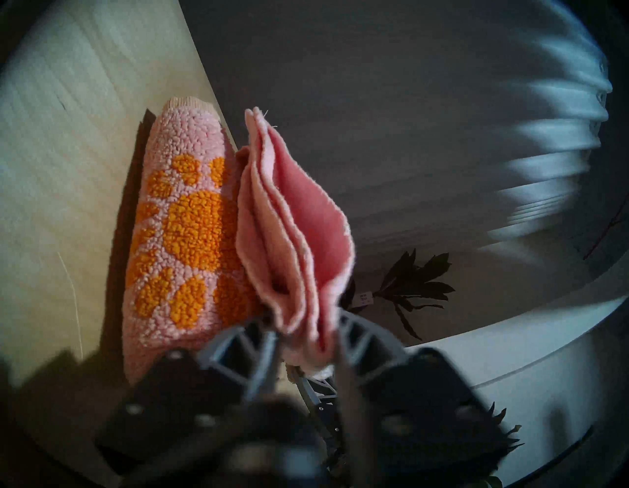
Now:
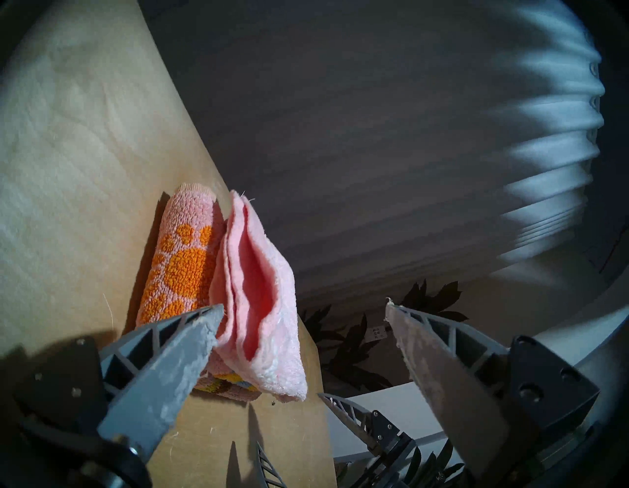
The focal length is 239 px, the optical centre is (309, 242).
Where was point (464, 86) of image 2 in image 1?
[482, 52]
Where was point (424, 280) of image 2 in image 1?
[414, 249]
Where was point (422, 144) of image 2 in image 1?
[433, 107]
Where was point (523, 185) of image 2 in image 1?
[525, 163]
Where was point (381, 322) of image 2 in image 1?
[369, 288]
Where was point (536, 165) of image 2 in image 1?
[540, 145]
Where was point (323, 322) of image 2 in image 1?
hidden
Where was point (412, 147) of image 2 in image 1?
[422, 109]
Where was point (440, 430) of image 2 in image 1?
hidden
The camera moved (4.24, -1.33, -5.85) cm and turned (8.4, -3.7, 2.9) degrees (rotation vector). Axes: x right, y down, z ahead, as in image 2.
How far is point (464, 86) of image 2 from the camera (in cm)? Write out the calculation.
Match in image 1: (482, 52)
Lens distortion: too large to triangulate
Estimated depth ≈ 80.3 cm
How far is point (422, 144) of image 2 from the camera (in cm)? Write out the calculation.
Match in image 1: (433, 107)
Lens distortion: too large to triangulate
Estimated depth ≈ 93.9 cm
